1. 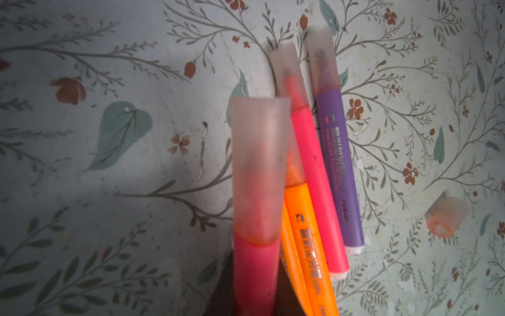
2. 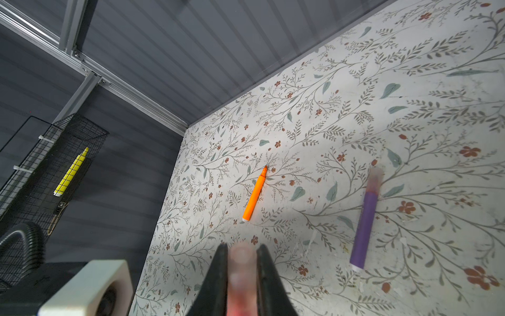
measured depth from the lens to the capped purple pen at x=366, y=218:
9 inches
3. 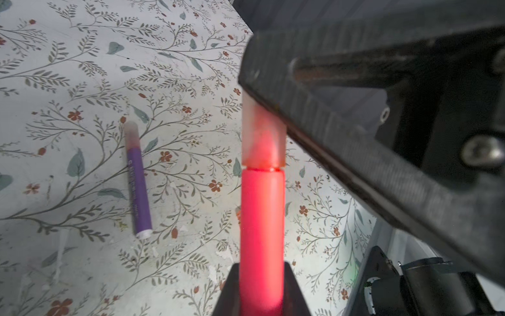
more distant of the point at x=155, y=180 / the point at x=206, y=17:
the point at x=206, y=17
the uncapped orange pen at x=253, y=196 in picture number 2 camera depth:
15 inches
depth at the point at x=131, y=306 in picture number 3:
8 inches
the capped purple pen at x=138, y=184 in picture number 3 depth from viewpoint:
10 inches
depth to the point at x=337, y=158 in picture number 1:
4 inches
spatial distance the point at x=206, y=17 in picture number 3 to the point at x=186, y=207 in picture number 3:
17 inches
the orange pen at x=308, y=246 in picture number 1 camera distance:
4 inches
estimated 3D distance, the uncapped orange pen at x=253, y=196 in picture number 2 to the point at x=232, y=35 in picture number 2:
17 inches
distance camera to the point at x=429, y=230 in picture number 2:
8 inches
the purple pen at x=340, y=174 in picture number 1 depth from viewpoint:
4 inches
